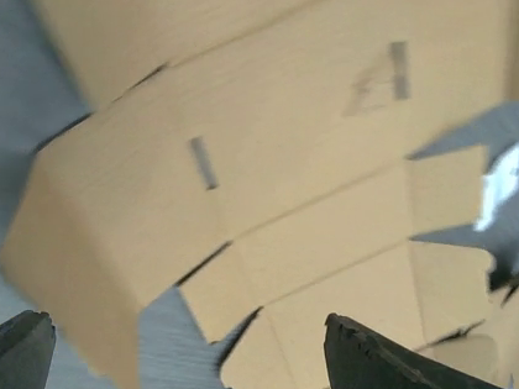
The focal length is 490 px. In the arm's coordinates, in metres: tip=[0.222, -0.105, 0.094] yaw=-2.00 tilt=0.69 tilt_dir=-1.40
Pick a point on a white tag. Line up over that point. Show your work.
White tag: at (502, 183)
Where the gripper would land: (78, 230)
Offset right in the picture ≈ 0.387 m
Offset up in the picture ≈ -0.052 m, ignoring height (the point only appears above the landing spot because of the viewpoint)
Picture right, in the arm's axes = (cos(yaw), sin(yaw)) = (cos(-2.00), sin(-2.00)) = (-0.416, -0.909)
Picture up, in the arm's axes = (-sin(yaw), cos(yaw)) = (0.909, -0.416)
Move = offset right × picture right + offset up × picture up = 0.387 × (-0.416, -0.909) + (-0.052) × (0.909, -0.416) = (-0.208, -0.330) m
New position = tip + move = (0.222, -0.105) + (-0.208, -0.330) = (0.014, -0.435) m
Distance to move = √((-0.208)² + (-0.330)²) = 0.390 m
Lined up to begin with (within 0.02 m)? 0.390 ≥ 0.02, so no
